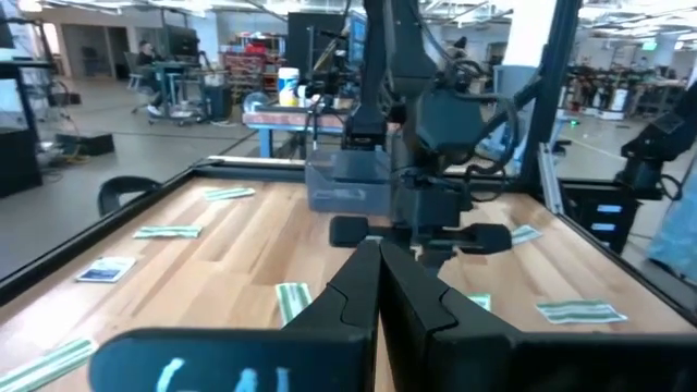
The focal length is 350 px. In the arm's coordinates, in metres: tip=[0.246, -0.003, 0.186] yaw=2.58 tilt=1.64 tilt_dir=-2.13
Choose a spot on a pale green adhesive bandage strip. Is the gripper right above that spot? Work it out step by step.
Pale green adhesive bandage strip: pixel (63, 359)
Where the gripper would land: below the image
Offset right in the image: about -0.255 m
Offset up in the image: about 0.153 m
Image right, in the arm's axes = (cos(yaw), sin(yaw)) = (cos(2.58), sin(2.58)) = (-0.846, 0.533)
Image up, in the arm's axes = (-sin(yaw), cos(yaw)) = (-0.533, -0.846)
Move = offset right * image right + offset up * image up = -0.255 * (-0.846, 0.533) + 0.153 * (-0.533, -0.846) = (0.134, -0.265) m
New position = tip + move = (0.246, -0.003) + (0.134, -0.265) = (0.380, -0.268) m
Distance to move = sqrt(0.134^2 + (-0.265)^2) = 0.297 m
Lined up (within 0.02 m)? 0.297 >= 0.02, so no
